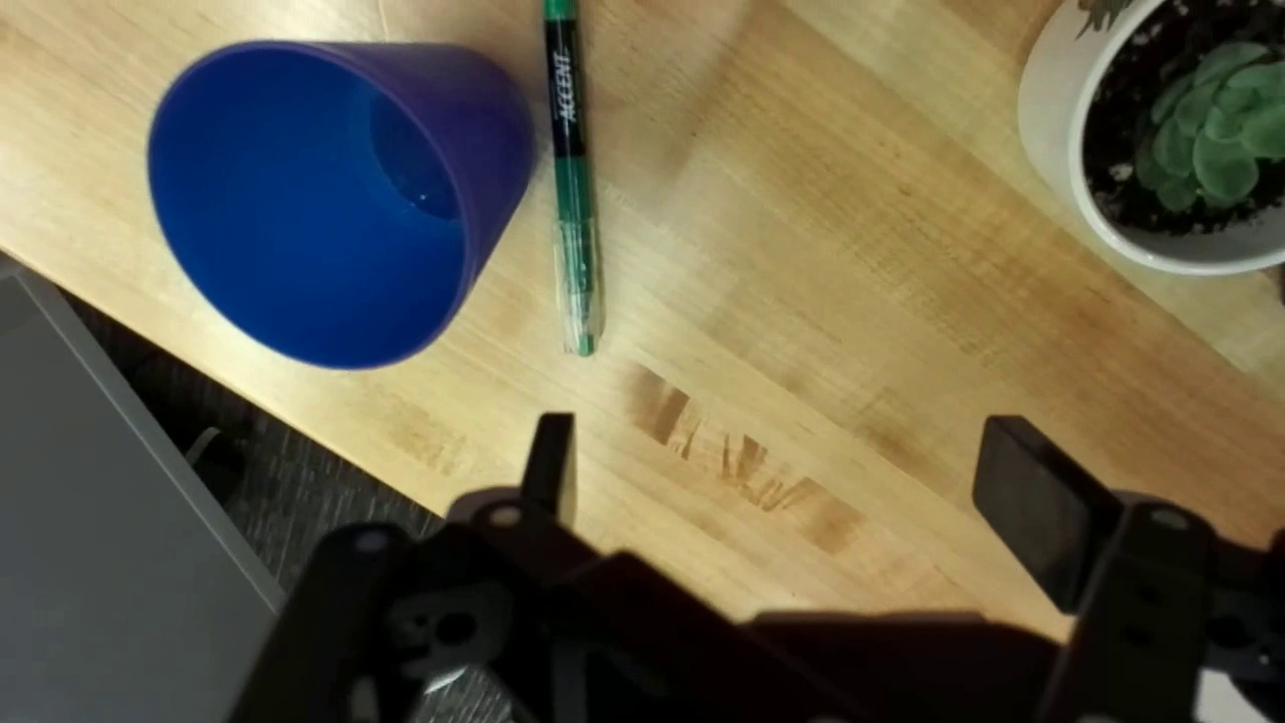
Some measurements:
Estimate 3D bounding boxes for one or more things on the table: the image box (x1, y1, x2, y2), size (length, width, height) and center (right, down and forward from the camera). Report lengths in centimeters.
1. blue plastic cup: [149, 41, 534, 369]; [8.0, 7.8, 9.4]; [-7.3, -5.5, 21.9] cm

